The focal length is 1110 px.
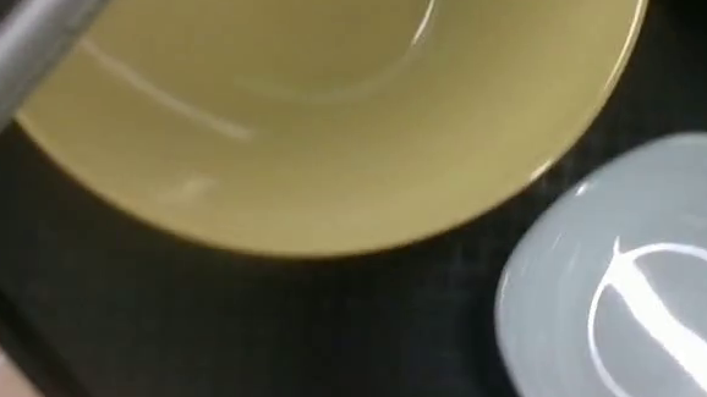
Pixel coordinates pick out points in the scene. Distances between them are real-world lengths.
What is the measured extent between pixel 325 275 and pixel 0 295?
0.393ft

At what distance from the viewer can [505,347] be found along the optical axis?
0.393 metres

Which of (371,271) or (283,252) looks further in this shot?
(371,271)

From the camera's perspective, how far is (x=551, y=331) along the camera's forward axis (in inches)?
15.60

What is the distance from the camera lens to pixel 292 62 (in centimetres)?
43.5

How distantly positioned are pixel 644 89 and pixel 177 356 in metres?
0.206

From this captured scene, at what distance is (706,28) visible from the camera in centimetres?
43.4

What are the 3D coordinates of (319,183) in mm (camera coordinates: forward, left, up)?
(381, 11, 5)

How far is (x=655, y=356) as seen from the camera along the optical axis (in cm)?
39.1

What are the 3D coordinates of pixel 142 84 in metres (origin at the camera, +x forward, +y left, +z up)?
(0.406, 0.075, 0.041)

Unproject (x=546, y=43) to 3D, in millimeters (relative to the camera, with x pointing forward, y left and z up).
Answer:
(379, -67, 54)

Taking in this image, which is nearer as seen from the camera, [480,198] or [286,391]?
[480,198]

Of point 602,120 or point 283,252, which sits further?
point 602,120

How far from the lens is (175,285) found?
1.407ft

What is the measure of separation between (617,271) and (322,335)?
11.2 centimetres

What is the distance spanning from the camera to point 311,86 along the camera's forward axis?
43.3 cm

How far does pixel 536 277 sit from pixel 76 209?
0.578 feet

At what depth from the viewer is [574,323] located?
39.7 cm

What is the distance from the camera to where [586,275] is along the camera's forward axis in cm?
40.3

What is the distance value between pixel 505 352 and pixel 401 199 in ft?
0.238

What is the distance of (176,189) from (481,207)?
0.098m
